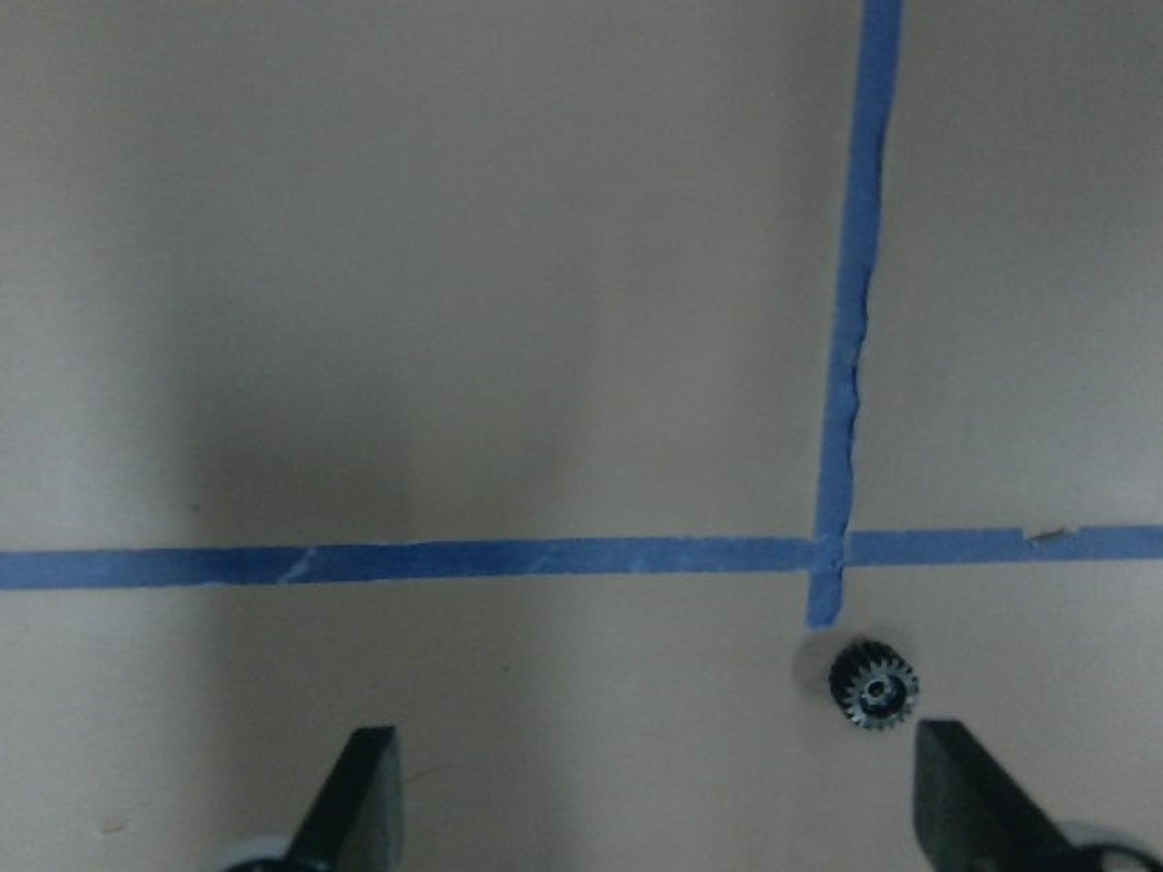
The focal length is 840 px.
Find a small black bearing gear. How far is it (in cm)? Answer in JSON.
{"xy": [874, 682], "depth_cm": 23.1}
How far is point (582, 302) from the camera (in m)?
0.21
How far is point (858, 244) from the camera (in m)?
0.21
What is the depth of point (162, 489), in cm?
20.9
